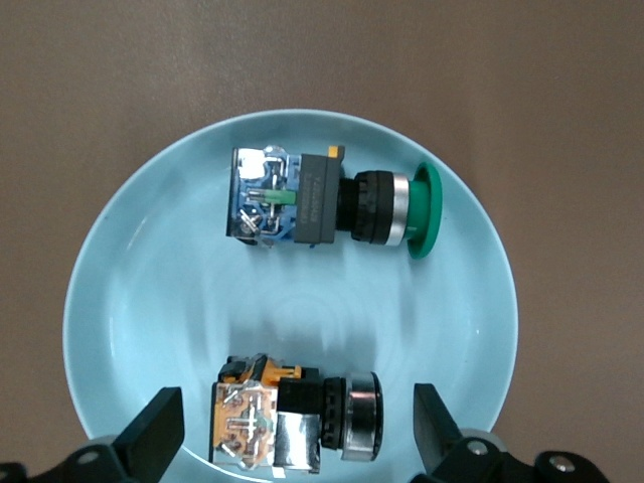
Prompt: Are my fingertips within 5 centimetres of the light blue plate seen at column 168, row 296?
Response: No

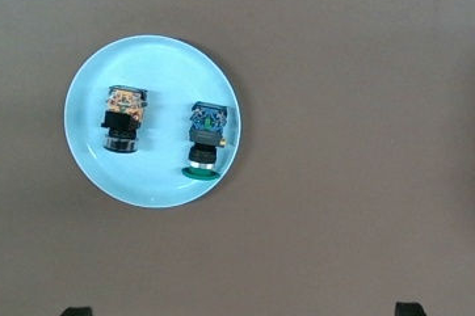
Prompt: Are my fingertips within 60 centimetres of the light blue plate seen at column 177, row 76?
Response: Yes

